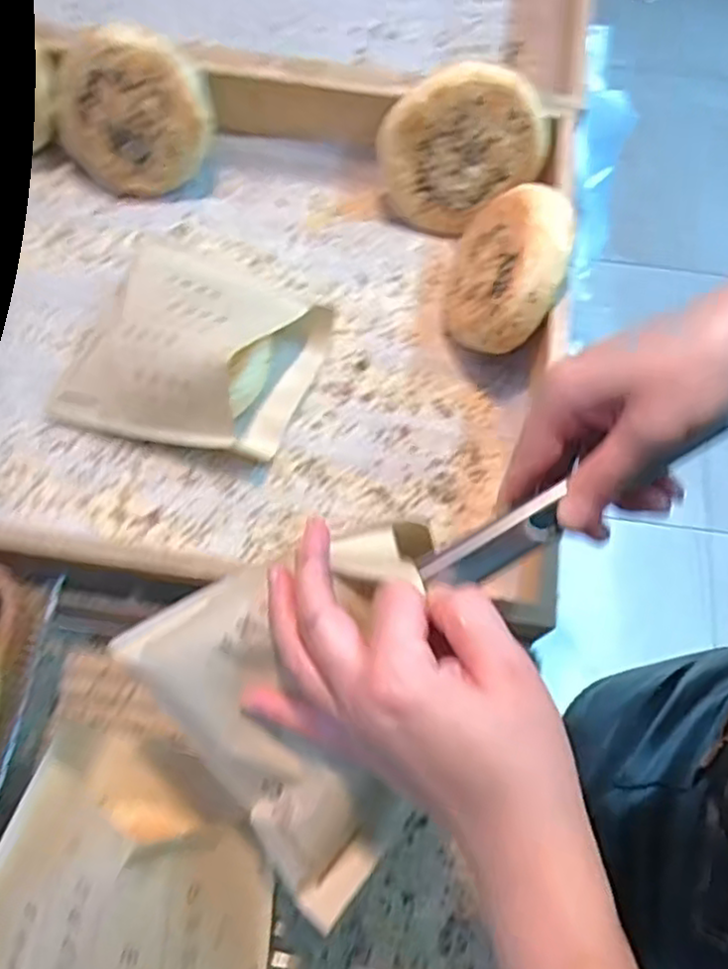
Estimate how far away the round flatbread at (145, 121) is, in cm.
57.0
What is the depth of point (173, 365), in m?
0.484
